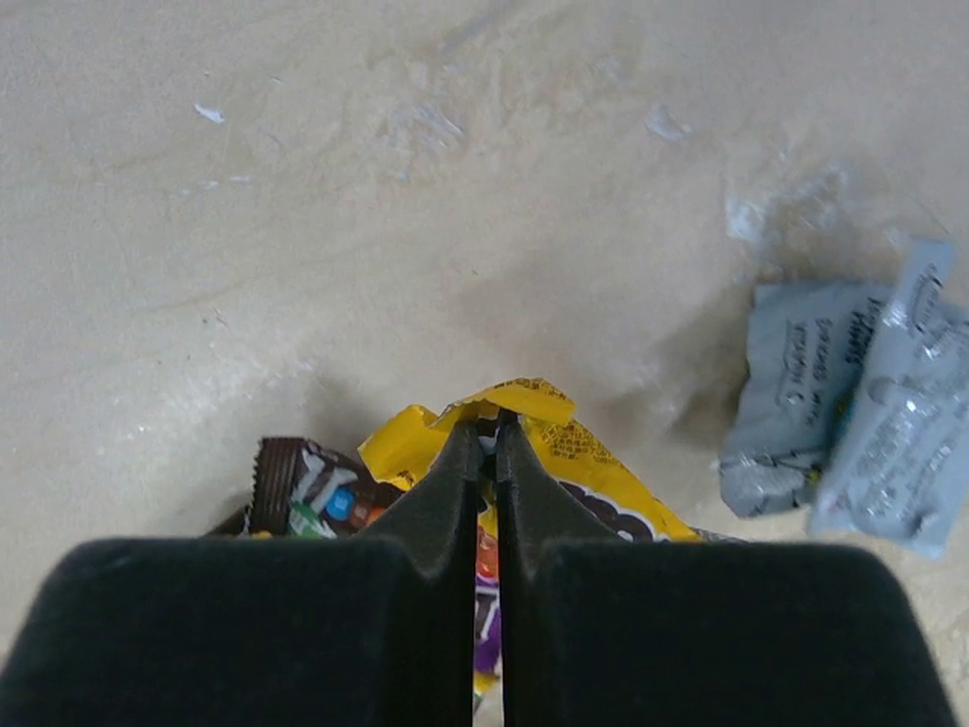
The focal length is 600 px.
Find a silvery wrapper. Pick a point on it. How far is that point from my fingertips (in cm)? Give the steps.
Where the fingertips would meet: at (490, 435), depth ≈ 15.0 cm
Silvery wrapper: at (809, 333), depth ≈ 19.6 cm
Ahead = object depth - fingertip depth = 19.6 - 15.0 = 4.6 cm
Right of the fingertips ≈ 10.5 cm
Down from the fingertips ≈ -2.8 cm
Total distance = √(ahead² + right² + down²) = √(4.6² + 10.5² + (-2.8)²) = 11.8 cm
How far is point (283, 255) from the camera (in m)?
0.19
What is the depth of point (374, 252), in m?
0.19
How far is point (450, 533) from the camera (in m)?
0.08
